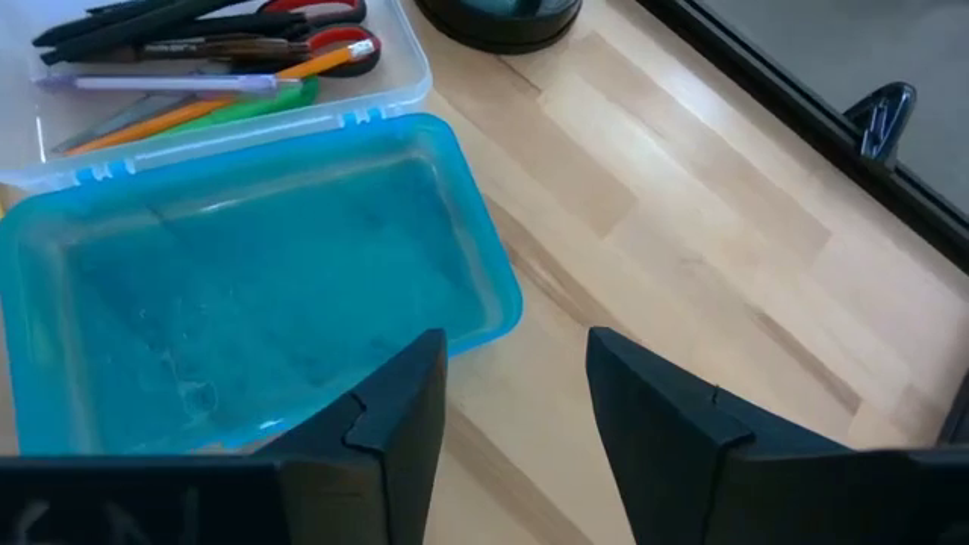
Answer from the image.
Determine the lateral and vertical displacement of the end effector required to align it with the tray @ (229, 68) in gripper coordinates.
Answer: Left: 15.9 centimeters; up: 6.7 centimeters.
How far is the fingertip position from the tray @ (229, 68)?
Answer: Roughly 27.5 centimeters.
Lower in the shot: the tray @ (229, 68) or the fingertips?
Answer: The fingertips.
